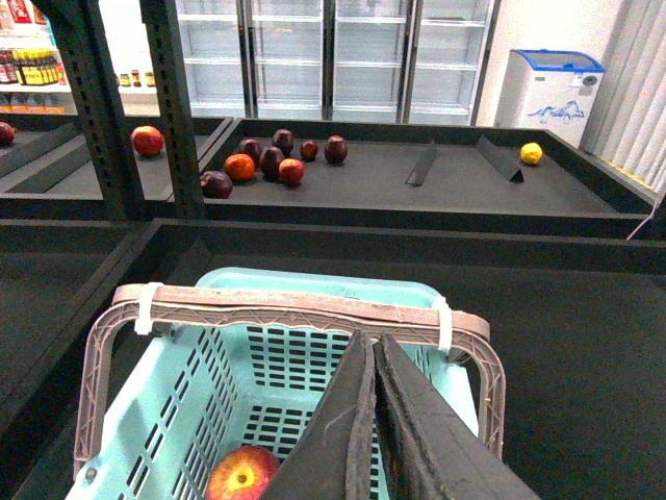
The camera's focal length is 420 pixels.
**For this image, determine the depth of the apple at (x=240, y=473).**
385 millimetres

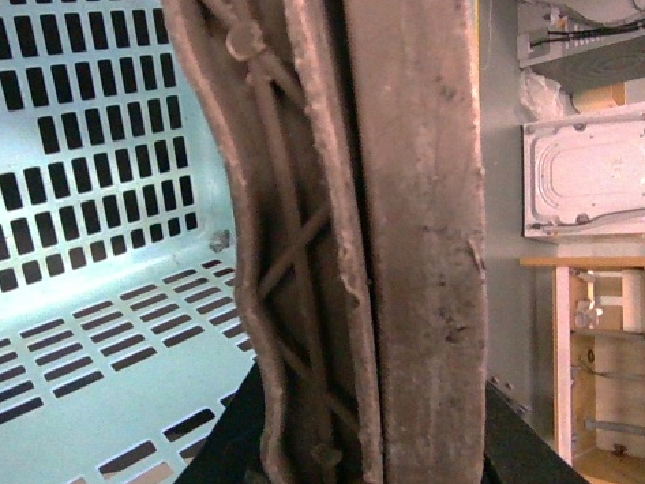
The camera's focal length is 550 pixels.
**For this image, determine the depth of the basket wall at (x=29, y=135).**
304 millimetres

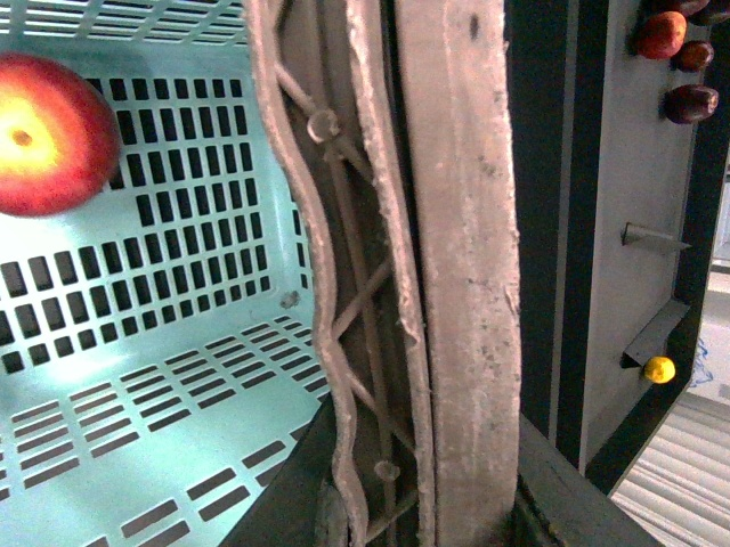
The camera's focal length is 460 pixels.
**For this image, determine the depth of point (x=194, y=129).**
315 millimetres

